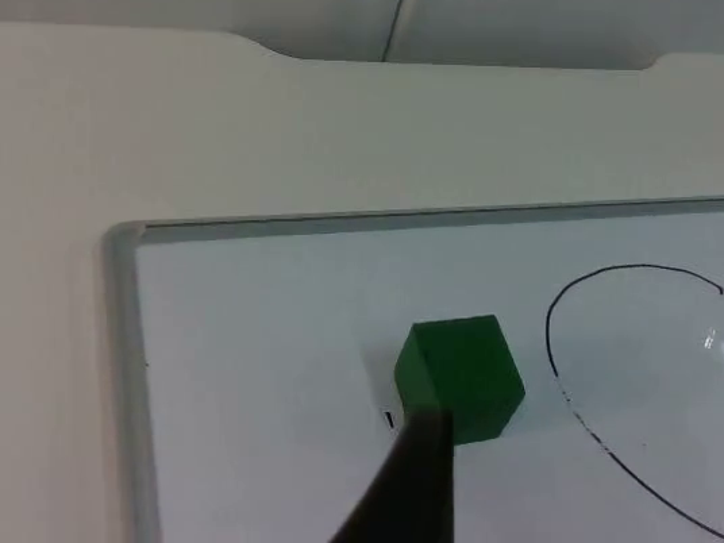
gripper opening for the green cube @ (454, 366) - 67 millimeters
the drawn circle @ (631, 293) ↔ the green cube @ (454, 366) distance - 196 millimeters
